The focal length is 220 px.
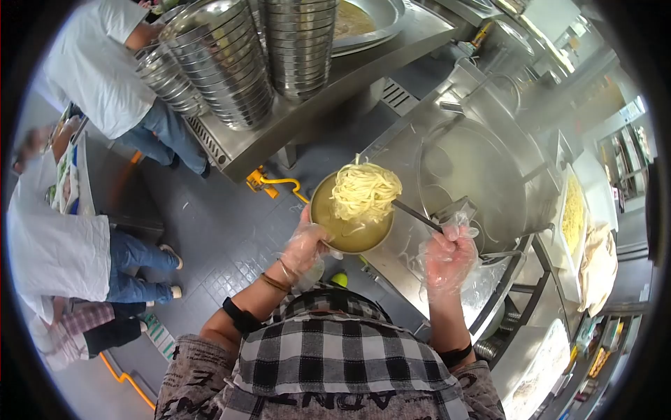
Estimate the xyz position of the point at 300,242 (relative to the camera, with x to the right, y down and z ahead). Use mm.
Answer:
(-58, 52, 354)

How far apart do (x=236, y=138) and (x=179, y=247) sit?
110.9cm

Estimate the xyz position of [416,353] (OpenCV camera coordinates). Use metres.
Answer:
(0.095, 0.168, 0.199)

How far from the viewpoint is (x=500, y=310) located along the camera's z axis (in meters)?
1.036

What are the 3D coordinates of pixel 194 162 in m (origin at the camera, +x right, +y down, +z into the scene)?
(-0.886, -0.303, 1.121)

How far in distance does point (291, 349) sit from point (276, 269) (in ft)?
0.574

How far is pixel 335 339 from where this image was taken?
213mm

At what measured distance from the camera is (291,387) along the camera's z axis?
145 millimetres

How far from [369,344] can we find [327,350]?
51 millimetres

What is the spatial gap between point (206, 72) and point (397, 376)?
0.525 m

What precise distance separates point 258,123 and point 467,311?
83.6 cm

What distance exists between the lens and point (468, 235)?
26.9 centimetres

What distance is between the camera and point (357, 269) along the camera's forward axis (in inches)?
52.57

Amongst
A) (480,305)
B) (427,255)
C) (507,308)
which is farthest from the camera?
(507,308)

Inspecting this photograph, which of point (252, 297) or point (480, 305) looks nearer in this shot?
point (252, 297)

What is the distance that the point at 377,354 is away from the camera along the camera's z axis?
0.201 meters

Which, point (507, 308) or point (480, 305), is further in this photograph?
point (507, 308)

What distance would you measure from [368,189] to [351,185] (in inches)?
1.02

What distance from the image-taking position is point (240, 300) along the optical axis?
1.018ft

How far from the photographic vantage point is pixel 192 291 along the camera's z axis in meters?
1.089

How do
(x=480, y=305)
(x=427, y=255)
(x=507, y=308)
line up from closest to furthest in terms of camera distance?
(x=427, y=255) → (x=480, y=305) → (x=507, y=308)

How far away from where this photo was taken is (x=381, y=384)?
16.3cm
